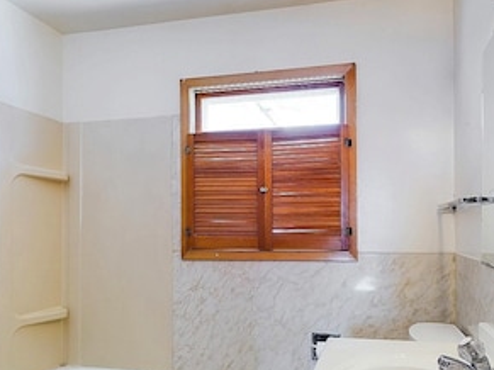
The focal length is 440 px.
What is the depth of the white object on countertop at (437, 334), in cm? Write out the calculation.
Edges: (408, 332), (465, 335)
True size ≈ 25.6 cm
Size in pixels = √((465 - 408)² + (335 - 332)²) = 57 px
Distance = focal length × true size / size in pixels = 440 × 25.6 / 57 = 197.6 cm
